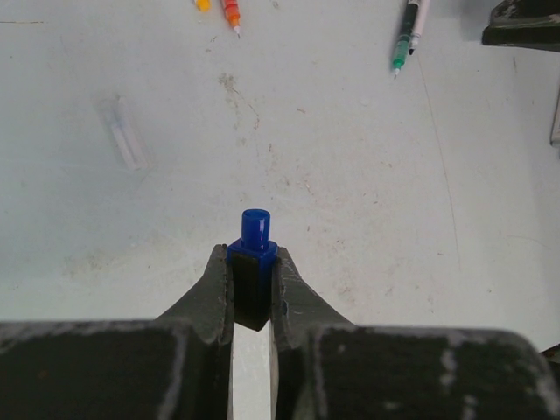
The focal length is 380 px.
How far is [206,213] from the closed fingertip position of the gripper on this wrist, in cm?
10.1

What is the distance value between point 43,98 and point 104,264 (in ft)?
0.34

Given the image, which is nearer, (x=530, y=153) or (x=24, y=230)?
(x=24, y=230)

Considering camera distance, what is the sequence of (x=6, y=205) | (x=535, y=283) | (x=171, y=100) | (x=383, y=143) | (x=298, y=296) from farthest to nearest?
1. (x=535, y=283)
2. (x=383, y=143)
3. (x=171, y=100)
4. (x=6, y=205)
5. (x=298, y=296)

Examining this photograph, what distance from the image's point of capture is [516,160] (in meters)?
0.35

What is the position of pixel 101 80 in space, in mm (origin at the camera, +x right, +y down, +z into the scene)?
(-107, -78, 221)

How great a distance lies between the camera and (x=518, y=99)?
36.0cm

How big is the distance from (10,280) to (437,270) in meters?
0.30

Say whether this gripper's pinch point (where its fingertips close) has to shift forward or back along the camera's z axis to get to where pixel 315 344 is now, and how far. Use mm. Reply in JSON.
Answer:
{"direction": "back", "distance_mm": 109}

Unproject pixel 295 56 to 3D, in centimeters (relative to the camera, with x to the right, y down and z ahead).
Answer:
(1.1, -11.1, 27.2)

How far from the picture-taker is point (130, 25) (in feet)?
0.75

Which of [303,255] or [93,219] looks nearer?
[93,219]

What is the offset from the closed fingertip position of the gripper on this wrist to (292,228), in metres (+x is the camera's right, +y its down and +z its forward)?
(0.018, -0.005, 0.115)

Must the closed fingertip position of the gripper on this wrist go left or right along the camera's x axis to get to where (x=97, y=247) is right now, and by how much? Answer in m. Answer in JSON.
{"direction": "left", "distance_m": 0.098}

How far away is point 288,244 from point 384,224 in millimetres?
82

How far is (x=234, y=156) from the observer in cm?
25.1

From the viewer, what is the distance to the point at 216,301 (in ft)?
0.30

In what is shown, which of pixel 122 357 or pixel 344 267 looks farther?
pixel 344 267

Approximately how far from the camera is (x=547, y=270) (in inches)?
14.32

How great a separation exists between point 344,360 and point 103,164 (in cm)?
22.0

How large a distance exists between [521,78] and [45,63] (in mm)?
396

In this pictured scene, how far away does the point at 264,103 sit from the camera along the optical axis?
26.1 cm

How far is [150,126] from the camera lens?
230mm

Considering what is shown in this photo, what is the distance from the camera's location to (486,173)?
1.113ft

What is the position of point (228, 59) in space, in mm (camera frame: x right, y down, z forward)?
(-35, -101, 252)

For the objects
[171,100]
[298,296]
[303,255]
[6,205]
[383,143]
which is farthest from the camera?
[383,143]

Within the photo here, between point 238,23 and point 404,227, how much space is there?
7.68 inches
